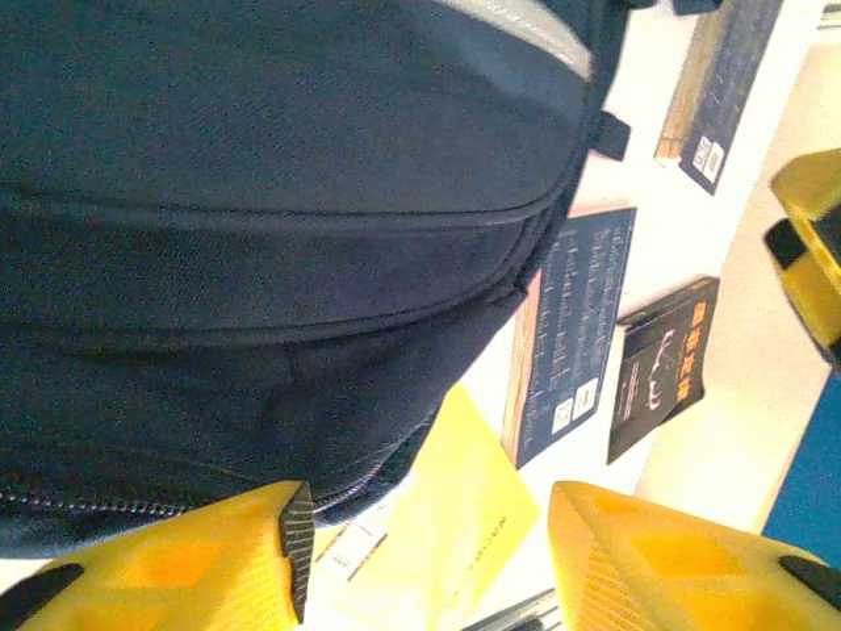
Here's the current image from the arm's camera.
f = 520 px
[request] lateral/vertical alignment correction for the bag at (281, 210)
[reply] left 3.4 centimeters / up 4.2 centimeters
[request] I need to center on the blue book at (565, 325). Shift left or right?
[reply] right
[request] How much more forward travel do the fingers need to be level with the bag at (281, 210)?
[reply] 4.8 centimeters
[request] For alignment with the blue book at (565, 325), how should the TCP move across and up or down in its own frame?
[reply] right 10.0 centimeters / down 9.5 centimeters
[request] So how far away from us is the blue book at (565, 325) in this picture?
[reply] 37.1 centimeters
